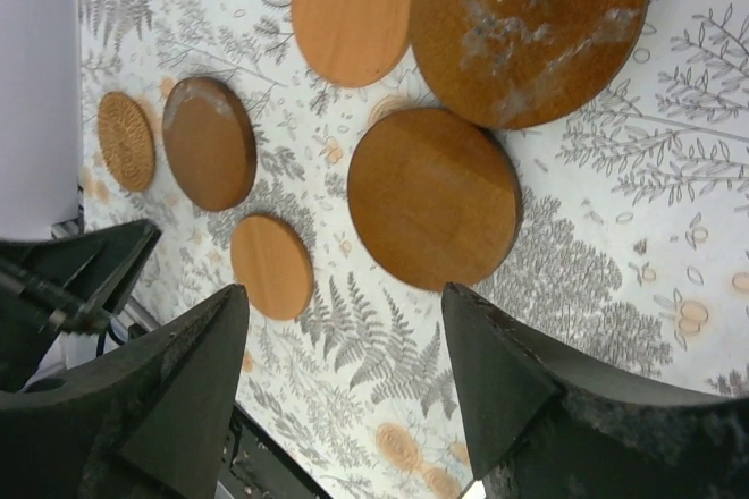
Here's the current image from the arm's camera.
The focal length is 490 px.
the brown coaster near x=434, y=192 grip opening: 10.8 cm
